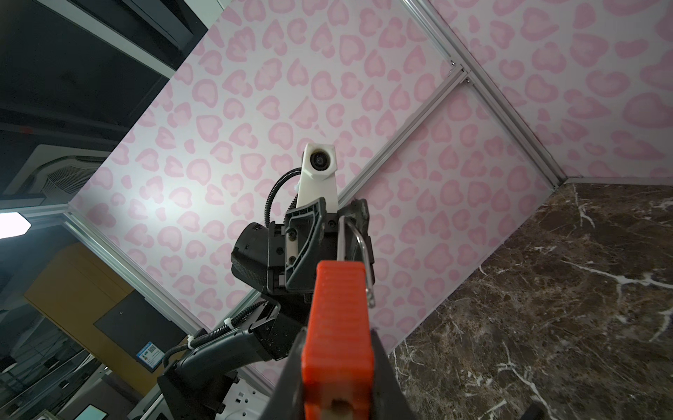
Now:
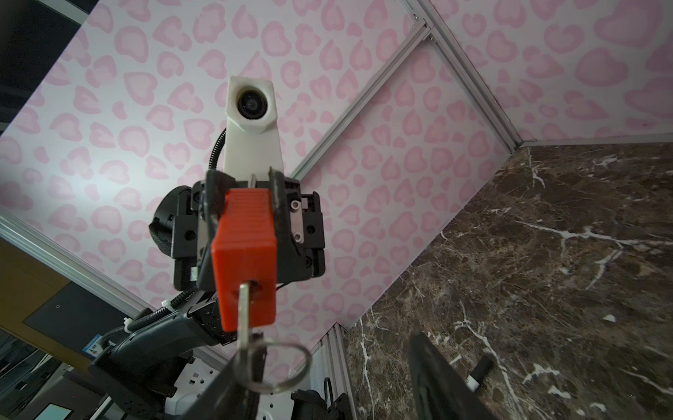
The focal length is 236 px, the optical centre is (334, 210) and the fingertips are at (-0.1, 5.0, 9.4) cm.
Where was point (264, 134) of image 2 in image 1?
[326, 181]
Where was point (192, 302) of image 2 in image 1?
[251, 320]
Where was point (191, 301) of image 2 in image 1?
[250, 319]
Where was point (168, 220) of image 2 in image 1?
[245, 249]
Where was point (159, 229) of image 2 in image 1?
[238, 257]
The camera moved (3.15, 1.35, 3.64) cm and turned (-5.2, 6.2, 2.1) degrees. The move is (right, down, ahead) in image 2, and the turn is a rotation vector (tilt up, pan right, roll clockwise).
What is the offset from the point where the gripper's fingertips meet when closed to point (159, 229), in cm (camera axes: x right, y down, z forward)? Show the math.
Match in image 1: (238, 257)
Lens distortion: small
Corrected for the turn = (238, 257) rotated by (5.2, -6.2, -2.1) degrees = (210, 241)
Disparity in x = 210 - 159 = 51 px
Pixels from centre = 210 - 334 = -124 px
Depth = (focal length * move right - pixels from centre * move ahead) / disparity = (236 * 3.15 - (-124) * 3.64) / 51 = (743.4 - (-451.36)) / 51 = 1194.76 / 51 = 23.4 cm
Right of the camera: about -17.4 cm
Down from the camera: about 1.7 cm
From the fingertips = (right, down, depth) - fingertips = (-17.4, 1.7, 23.4) - (-0.1, 5.0, 9.4) = (-17.3, -3.3, 14.0) cm
Between the fingers? no
